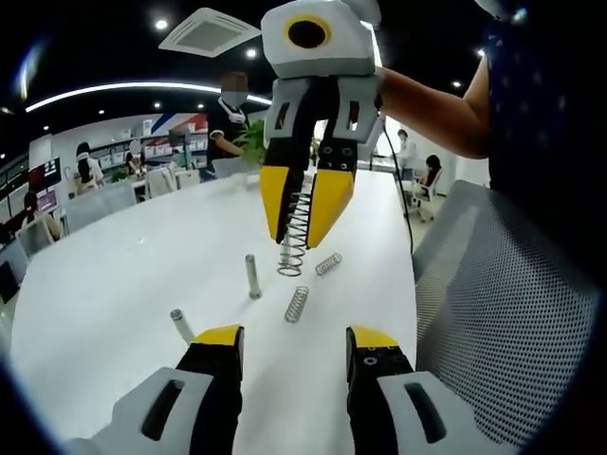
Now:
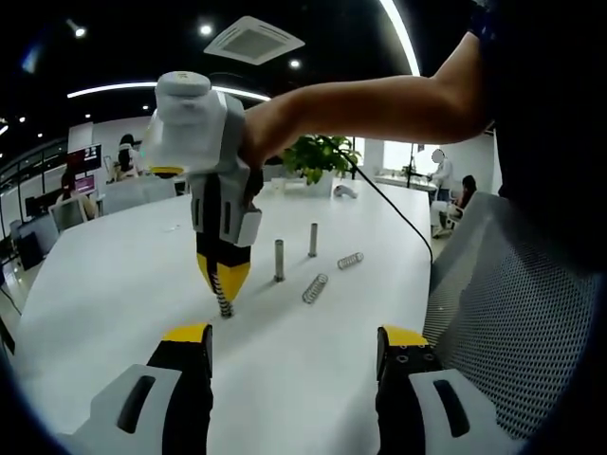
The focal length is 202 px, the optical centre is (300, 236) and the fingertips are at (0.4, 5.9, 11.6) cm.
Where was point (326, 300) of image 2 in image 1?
[309, 312]
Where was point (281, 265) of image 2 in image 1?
[255, 281]
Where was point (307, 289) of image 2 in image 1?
[289, 307]
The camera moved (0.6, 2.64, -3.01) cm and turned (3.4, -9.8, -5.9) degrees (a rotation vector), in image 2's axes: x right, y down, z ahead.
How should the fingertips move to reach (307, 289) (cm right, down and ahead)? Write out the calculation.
In image 1: (289, 307)
Lens distortion: small
Without the rotation = (289, 307) rotated by (-3.4, 9.8, 5.9) degrees = (316, 321)
Parallax in y = 321 - 289 = 32 px
Pixels from centre = 321 - 236 = 85 px
Depth = (focal length × move down - pixels from centre × move ahead) / parallax = (202 × 2.64 - 85 × (-3.01)) / 32 = (533.28 - (-255.85)) / 32 = 789.13 / 32 = 24.7 cm
Right of the camera ≈ 0.9 cm
Down from the camera ≈ 6.7 cm
Offset = (right, down, depth) - fingertips = (0.9, 6.7, 24.7) - (0.4, 5.9, 11.6) = (0.5, 0.8, 13.1) cm
Between the fingers? no
